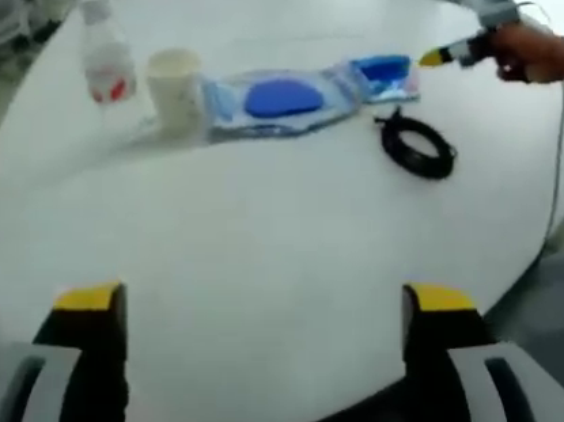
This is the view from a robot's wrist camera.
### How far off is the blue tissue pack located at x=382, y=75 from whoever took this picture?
about 16.1 in

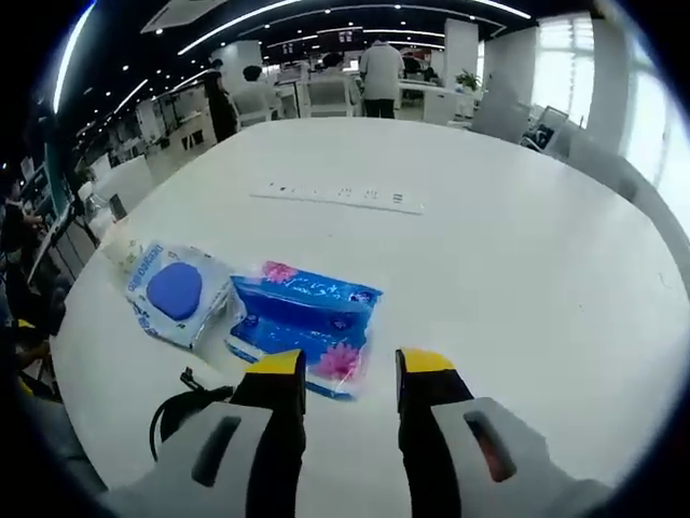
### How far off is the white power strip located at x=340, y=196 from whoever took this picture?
about 13.9 in

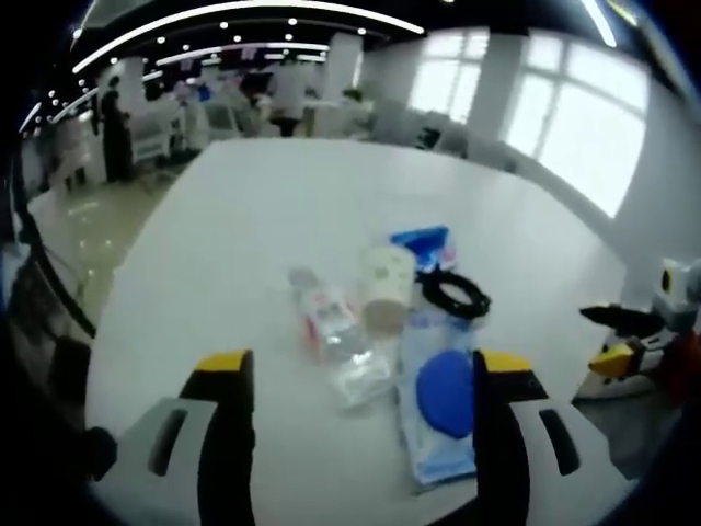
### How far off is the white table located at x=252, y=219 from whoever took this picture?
about 15.6 in

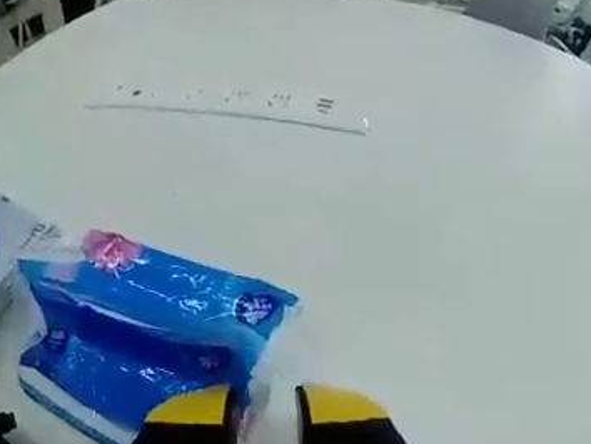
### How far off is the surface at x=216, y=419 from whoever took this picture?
about 3.3 in

